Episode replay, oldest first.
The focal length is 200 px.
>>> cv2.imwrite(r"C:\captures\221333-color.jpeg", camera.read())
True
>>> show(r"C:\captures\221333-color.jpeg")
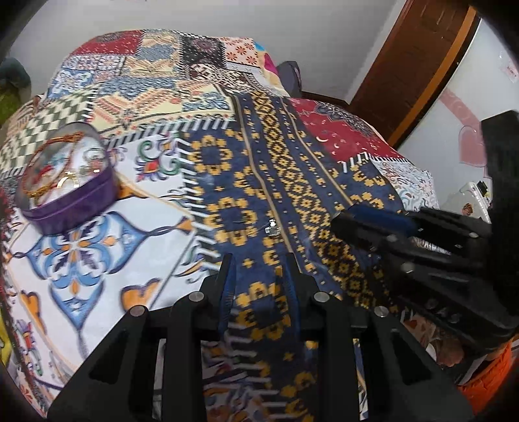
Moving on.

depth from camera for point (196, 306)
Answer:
Somewhere near 7.0 centimeters.
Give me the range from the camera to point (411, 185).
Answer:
Point (411, 185) sits about 17.3 centimeters away.
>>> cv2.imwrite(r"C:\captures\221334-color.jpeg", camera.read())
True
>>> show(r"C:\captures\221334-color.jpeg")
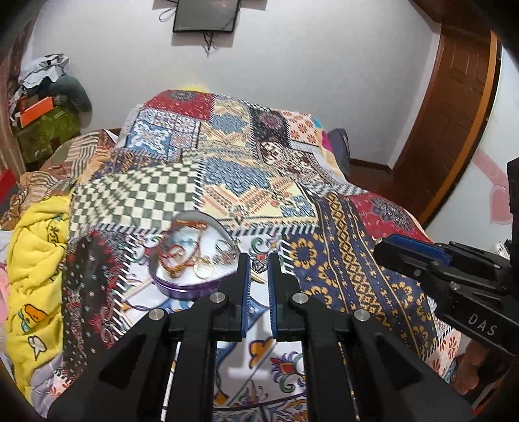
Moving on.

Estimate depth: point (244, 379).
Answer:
About 13.1 centimeters from the camera.
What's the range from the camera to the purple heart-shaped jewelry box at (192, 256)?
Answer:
Somewhere near 20.0 centimeters.
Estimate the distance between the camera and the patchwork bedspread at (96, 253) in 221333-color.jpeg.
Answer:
Depth: 9.9 centimeters.
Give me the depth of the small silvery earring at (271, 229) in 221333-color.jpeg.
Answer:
Roughly 16.1 centimeters.
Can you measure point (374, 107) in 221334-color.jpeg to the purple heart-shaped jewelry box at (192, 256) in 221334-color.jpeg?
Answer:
193.1 centimeters
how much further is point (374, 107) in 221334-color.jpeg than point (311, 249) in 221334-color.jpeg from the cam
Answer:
by 117.1 centimeters
